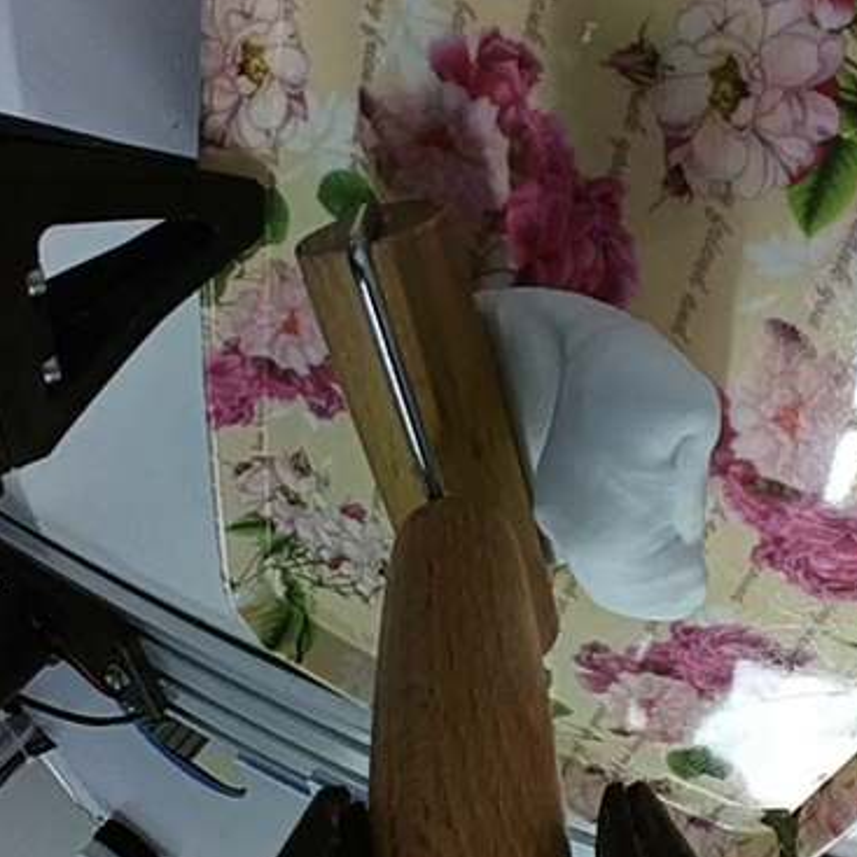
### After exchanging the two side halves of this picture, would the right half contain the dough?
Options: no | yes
no

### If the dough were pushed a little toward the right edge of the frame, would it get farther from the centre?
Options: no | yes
yes

